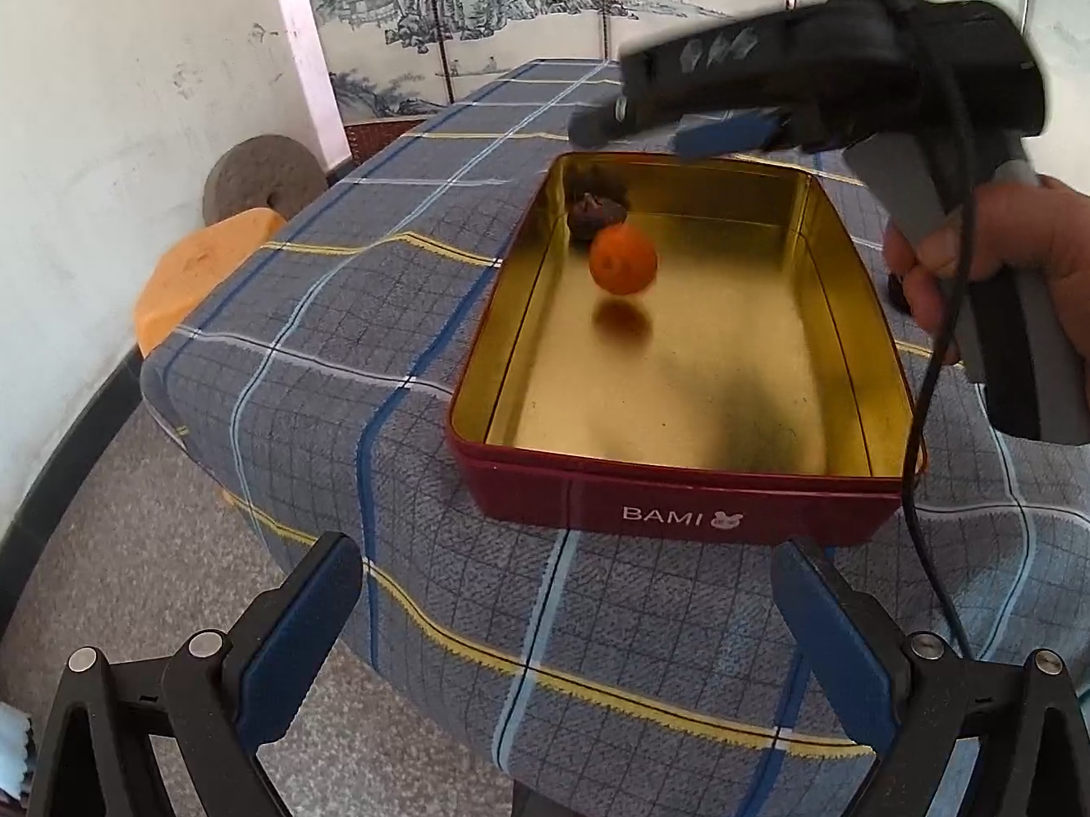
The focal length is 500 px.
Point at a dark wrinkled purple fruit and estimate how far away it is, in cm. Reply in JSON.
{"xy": [592, 215], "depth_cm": 30.7}
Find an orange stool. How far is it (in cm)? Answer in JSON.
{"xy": [190, 271], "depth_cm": 68.1}
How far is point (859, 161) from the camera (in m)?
0.131
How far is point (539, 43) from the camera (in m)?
1.116
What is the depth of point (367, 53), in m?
1.268
